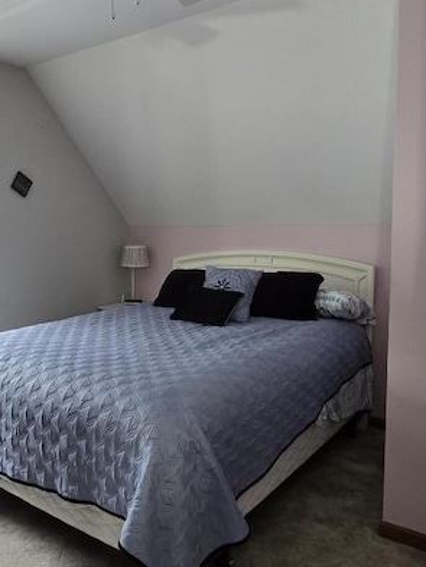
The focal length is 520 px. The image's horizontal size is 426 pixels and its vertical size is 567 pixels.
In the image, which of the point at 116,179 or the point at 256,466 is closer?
the point at 256,466

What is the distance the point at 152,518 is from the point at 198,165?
2.75 m

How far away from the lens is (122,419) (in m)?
1.91

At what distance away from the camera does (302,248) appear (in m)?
3.98

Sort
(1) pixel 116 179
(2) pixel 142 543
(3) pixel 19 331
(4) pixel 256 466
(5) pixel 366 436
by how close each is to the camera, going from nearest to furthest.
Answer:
(2) pixel 142 543
(4) pixel 256 466
(3) pixel 19 331
(5) pixel 366 436
(1) pixel 116 179

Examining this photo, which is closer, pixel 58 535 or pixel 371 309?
pixel 58 535

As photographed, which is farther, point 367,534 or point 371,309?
point 371,309

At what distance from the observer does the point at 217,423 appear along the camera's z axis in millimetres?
1978

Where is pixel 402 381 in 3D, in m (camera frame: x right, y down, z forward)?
(0.79, 0.42, 2.40)

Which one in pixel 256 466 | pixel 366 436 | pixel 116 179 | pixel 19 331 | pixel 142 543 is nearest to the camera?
pixel 142 543

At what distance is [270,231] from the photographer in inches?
161

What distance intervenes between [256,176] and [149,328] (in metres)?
1.38

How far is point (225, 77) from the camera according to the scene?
329 centimetres

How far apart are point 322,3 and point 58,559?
2.89 metres

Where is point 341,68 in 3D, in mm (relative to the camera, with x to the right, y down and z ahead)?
(682, -1189, 2985)

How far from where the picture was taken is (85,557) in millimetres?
2145

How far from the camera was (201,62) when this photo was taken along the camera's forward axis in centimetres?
327

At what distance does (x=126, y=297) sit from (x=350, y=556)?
120 inches

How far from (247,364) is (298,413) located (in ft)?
1.14

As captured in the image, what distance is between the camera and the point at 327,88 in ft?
10.2

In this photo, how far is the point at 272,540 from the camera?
2349mm

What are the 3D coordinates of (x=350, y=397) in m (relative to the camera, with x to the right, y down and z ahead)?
(0.77, 0.66, 3.20)

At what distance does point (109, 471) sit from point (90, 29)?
256 centimetres
